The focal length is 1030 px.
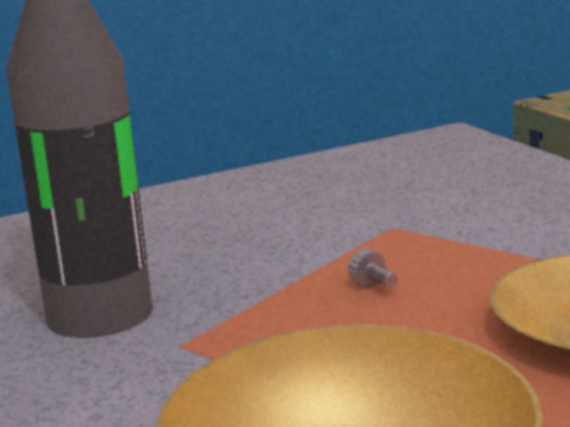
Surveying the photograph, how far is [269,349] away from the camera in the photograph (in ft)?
1.912

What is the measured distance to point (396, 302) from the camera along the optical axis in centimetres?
74.6

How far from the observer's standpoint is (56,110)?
67.4cm

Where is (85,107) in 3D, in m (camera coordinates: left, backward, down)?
(0.129, -0.677, -0.068)

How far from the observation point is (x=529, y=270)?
729 millimetres

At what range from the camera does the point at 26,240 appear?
92.0 centimetres

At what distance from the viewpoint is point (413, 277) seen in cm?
78.4

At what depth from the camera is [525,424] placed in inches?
19.80

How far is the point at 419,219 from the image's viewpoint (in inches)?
35.58

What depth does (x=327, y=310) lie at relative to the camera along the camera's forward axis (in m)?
0.741

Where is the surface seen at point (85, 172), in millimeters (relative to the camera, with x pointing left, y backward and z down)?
(131, -689, -27)

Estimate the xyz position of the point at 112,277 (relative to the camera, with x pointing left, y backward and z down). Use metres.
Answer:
(0.118, -0.719, 0.044)
